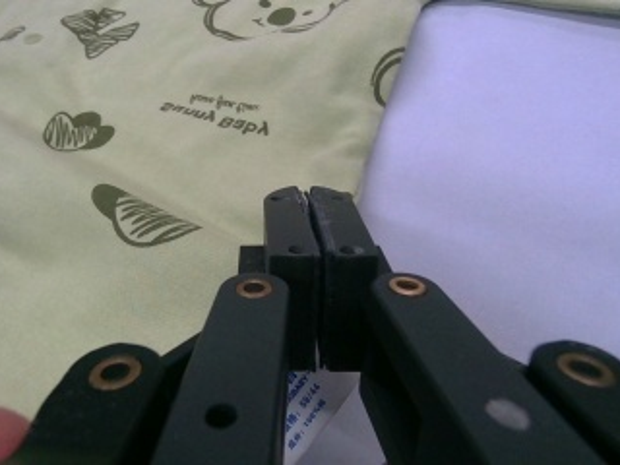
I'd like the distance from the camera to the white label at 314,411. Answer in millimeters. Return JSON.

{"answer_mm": 91}

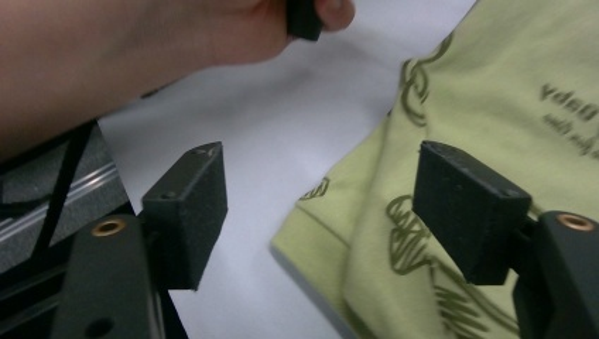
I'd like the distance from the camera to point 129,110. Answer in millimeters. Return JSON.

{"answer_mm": 226}

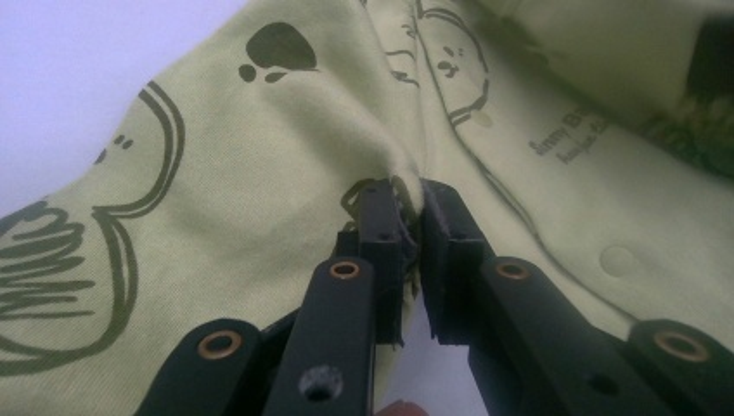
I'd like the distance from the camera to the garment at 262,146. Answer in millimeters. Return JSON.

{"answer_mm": 98}

